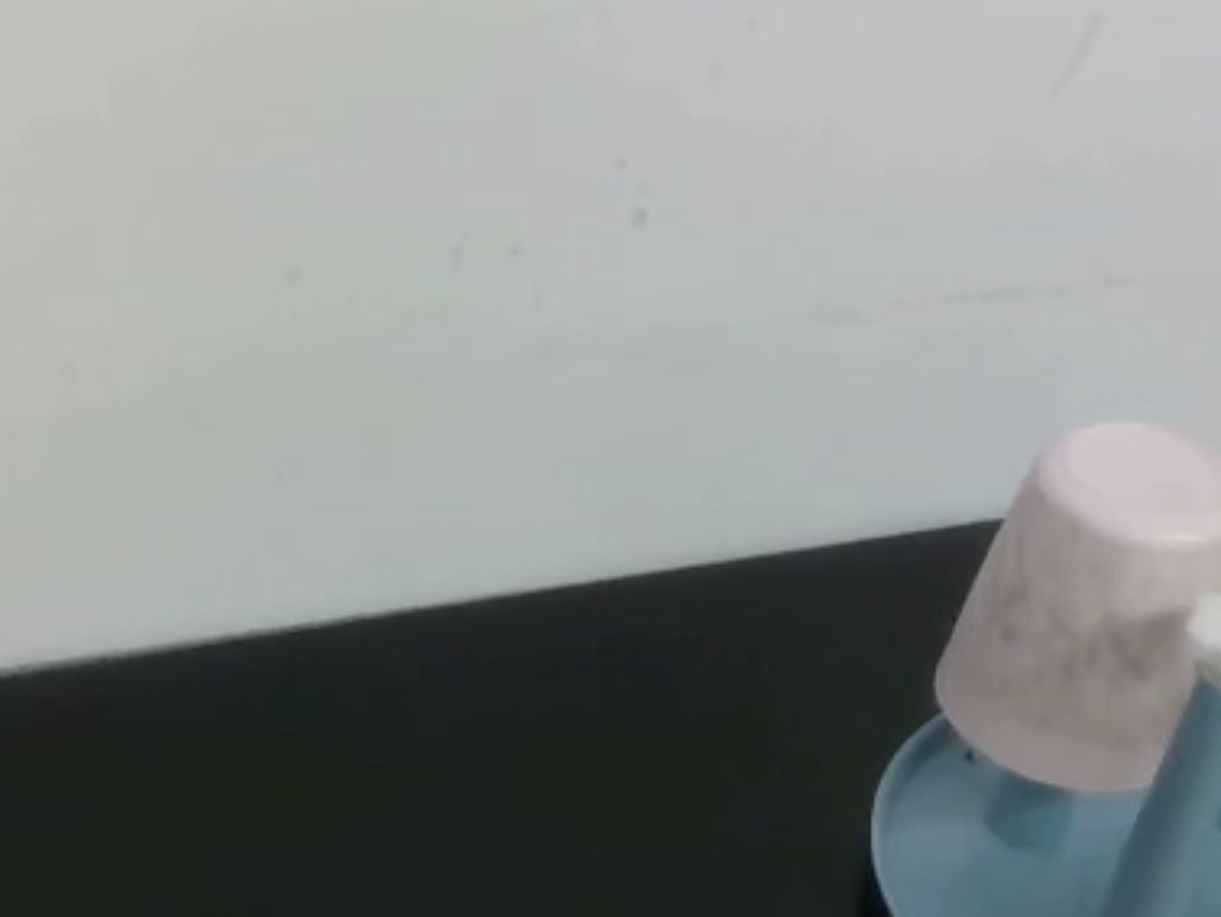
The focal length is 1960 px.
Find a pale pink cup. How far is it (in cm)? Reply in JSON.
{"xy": [1063, 675], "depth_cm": 58.9}
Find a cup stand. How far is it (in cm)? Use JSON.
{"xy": [992, 912], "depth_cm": 66.6}
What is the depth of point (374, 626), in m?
0.780
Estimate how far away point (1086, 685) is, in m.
0.587
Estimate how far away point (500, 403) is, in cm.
71.5
